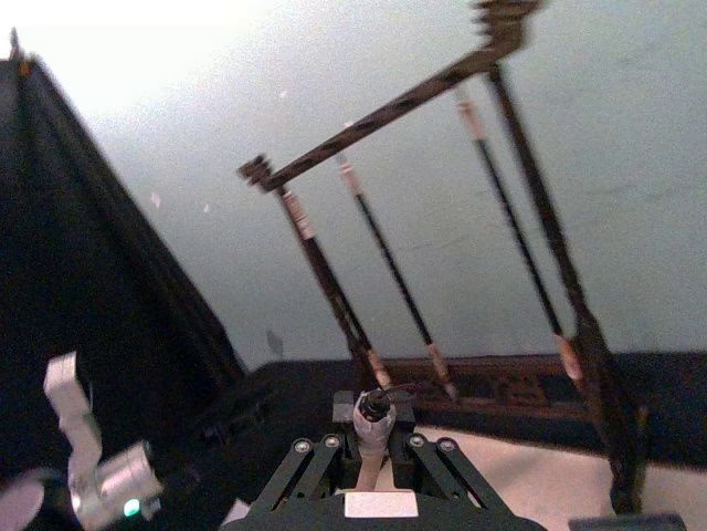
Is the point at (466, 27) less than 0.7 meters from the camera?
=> Yes
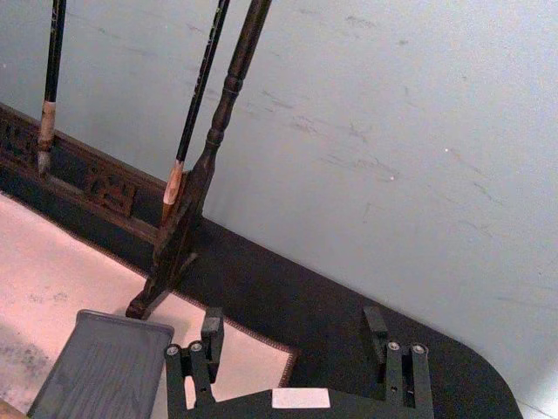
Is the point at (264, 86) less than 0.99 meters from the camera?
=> Yes
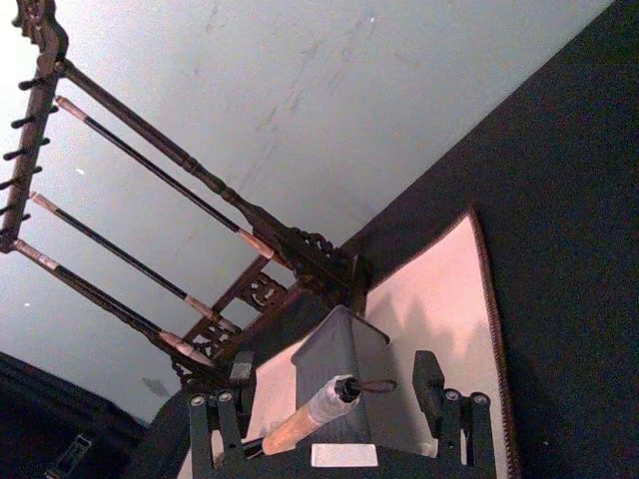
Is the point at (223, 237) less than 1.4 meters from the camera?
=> Yes
